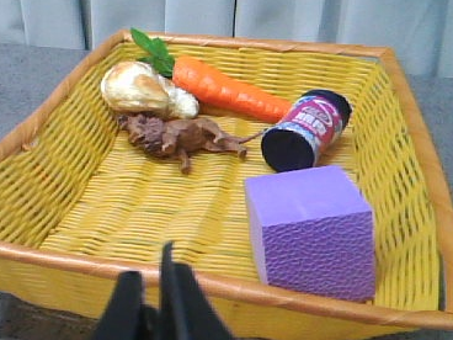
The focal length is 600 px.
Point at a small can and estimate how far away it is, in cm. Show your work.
Location: (294, 143)
Edge pixels: (271, 167), (342, 96)
Span in the image = sqrt((342 - 271)^2 + (167 - 96)^2) = 100 px
True span ≈ 8.7 cm
Distance from the camera = focal length * true span / span in the image = 600 * 8.7 / 100 = 52.2 cm
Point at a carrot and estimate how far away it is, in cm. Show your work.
Location: (213, 88)
Edge pixels: (197, 96), (211, 67)
Span in the image = sqrt((211 - 197)^2 + (96 - 67)^2) = 32 px
True span ≈ 3.2 cm
Distance from the camera = focal length * true span / span in the image = 600 * 3.2 / 32 = 60.0 cm
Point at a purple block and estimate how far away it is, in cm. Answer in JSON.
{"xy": [312, 218], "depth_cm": 32.8}
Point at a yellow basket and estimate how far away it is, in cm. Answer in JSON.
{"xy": [65, 206], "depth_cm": 45.9}
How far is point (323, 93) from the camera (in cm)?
52.4
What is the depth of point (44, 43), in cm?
81.6
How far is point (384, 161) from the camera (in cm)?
45.6
